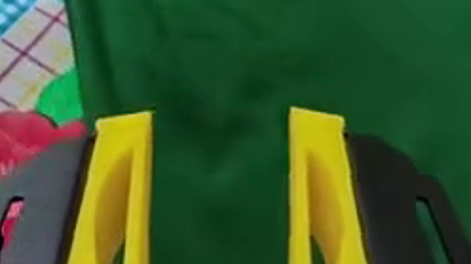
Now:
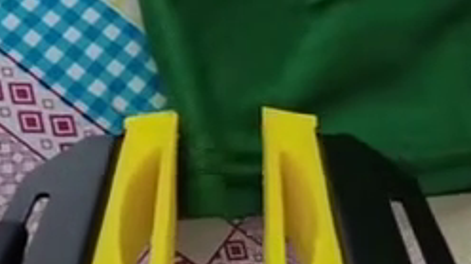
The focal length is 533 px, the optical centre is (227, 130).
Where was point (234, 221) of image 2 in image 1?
out of view
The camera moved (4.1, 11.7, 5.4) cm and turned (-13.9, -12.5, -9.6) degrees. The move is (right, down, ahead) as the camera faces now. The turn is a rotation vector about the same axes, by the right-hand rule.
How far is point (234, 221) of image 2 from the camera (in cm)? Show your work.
In image 1: out of view, so can't triangulate
Depth ≈ 21.2 cm
